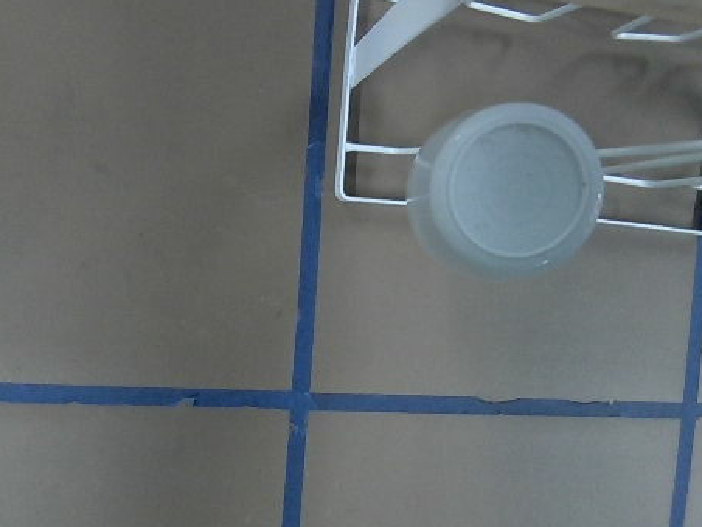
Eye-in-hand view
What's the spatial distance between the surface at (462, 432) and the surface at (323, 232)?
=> Approximately 5.4 inches.
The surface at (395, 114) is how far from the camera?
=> Estimated at 15.2 inches.
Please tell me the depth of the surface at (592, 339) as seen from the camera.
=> It's roughly 16.5 inches from the lens.
